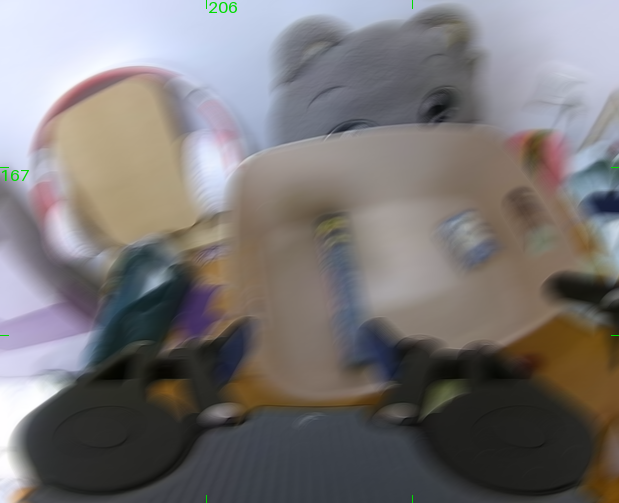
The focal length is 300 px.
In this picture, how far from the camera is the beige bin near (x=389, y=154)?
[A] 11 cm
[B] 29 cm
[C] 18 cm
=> B
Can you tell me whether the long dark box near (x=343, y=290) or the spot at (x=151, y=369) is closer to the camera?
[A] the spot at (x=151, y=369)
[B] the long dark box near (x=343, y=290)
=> A
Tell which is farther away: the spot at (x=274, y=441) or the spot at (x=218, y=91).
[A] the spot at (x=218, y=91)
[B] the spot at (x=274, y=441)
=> A
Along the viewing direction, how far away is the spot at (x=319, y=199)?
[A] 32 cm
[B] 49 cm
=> A
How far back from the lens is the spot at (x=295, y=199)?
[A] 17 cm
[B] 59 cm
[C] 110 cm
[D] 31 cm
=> D
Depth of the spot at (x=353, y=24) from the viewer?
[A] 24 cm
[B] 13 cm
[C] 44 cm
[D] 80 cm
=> A
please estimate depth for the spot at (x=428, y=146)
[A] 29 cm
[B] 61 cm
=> A
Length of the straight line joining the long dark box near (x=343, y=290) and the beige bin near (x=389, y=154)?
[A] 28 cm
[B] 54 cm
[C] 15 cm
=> C
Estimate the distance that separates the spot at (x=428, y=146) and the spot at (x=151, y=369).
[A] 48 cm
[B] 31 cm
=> B
